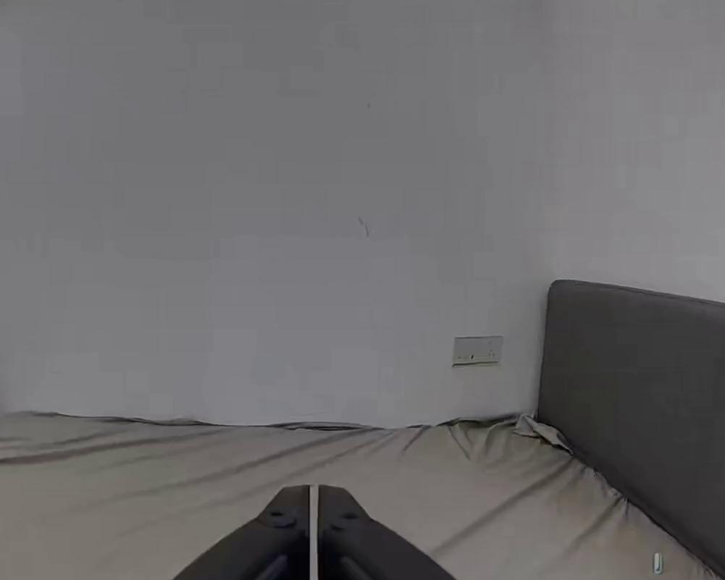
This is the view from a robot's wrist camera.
how much behind the point at column 621, row 312 is the point at column 400, row 429
Answer in mm.
351
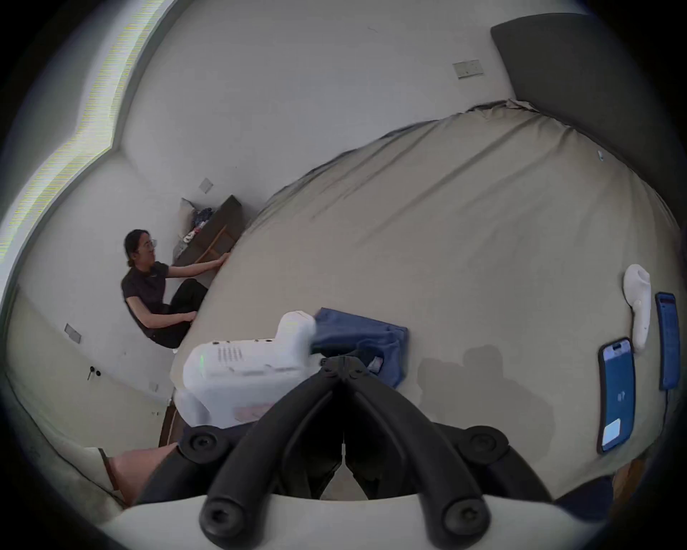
how much behind the point at column 469, row 216 is the point at column 277, row 289
Answer in mm.
210
